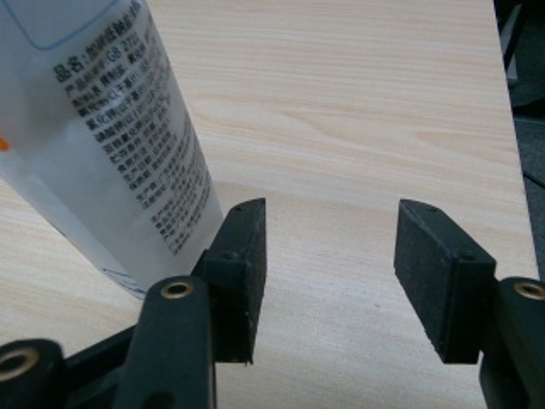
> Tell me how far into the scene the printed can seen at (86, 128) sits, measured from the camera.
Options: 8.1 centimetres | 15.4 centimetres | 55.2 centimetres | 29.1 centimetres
8.1 centimetres
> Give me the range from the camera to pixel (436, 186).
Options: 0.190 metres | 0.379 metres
0.190 metres
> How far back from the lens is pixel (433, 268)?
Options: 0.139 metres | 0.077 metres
0.077 metres
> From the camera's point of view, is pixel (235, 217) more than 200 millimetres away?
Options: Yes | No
No
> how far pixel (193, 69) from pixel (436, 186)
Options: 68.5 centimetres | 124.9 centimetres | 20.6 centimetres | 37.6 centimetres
20.6 centimetres
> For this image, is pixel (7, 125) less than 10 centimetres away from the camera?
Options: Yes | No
Yes
